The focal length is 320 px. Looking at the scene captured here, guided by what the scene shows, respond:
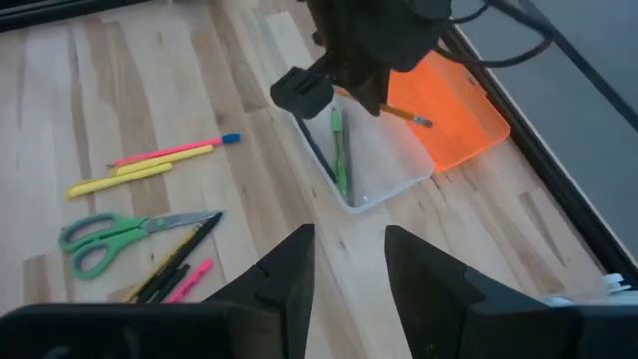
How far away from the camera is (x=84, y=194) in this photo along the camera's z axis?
42.0cm

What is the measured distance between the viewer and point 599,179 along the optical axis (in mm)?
1399

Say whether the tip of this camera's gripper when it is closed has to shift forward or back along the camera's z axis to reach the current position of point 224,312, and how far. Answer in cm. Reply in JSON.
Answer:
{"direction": "back", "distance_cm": 7.4}

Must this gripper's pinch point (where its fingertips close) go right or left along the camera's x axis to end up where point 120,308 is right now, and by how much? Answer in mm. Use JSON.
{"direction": "left", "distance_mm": 33}

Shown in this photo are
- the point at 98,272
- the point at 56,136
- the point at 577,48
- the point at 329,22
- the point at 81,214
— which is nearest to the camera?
the point at 329,22

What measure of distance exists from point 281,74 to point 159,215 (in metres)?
0.28

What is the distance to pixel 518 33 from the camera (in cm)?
174.4

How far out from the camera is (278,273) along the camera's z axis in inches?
2.79

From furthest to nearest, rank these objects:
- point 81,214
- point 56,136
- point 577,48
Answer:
point 577,48 > point 56,136 > point 81,214

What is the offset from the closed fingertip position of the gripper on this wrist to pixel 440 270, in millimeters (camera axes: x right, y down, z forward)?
(16, 1, -37)

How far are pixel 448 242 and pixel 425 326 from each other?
36.7cm

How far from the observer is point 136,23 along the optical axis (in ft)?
1.79

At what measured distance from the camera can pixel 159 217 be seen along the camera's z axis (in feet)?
1.35

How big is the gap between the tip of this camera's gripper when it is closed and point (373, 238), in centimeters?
31.2

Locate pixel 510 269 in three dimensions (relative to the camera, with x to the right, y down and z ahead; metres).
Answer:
(0.239, 0.109, 0.401)

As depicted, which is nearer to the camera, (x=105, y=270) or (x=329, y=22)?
(x=329, y=22)

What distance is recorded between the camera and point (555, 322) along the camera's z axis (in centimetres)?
4.0

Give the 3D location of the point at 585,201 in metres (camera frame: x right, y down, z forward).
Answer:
(0.353, 0.027, 0.426)

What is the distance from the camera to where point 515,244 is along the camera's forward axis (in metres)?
0.41

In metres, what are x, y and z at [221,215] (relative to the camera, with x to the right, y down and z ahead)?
(-0.124, 0.043, 0.414)

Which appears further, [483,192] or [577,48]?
[577,48]

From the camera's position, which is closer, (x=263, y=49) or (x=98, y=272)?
(x=98, y=272)

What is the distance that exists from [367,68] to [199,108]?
0.30m

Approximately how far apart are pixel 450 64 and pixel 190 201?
0.43 meters

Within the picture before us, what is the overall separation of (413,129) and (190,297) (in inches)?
14.56

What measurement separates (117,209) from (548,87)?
75.02 inches

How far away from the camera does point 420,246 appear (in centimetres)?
8.7
